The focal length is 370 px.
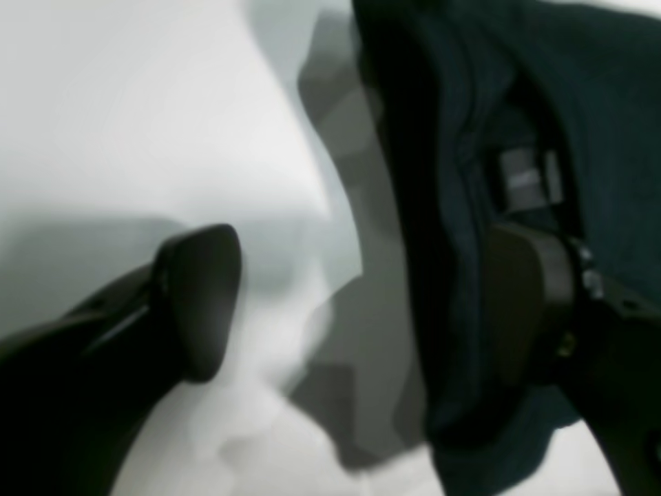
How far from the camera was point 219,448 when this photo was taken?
0.471 feet

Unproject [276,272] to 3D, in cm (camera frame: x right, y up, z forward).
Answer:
(-2.2, -1.0, 15.6)

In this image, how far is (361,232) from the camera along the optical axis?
16.7 centimetres

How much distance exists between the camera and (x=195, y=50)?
0.511 ft

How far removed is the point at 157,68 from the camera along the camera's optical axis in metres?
0.15

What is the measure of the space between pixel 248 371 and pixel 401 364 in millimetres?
67

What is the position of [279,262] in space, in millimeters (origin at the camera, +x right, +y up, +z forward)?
(-20, -6, 157)

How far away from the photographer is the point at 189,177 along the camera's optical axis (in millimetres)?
152

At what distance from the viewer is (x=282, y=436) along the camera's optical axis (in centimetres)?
15.1

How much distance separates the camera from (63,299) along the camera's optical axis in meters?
0.14

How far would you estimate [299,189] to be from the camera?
0.533 ft

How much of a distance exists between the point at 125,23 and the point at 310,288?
0.12 meters

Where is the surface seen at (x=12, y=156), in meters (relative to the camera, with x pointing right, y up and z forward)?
(-0.104, 0.030, 0.133)

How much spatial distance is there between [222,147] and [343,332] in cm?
9.2

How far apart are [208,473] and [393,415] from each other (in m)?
0.08

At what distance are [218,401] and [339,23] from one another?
0.550ft

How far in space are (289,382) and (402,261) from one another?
2.82 inches

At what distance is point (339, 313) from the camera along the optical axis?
16.2 cm
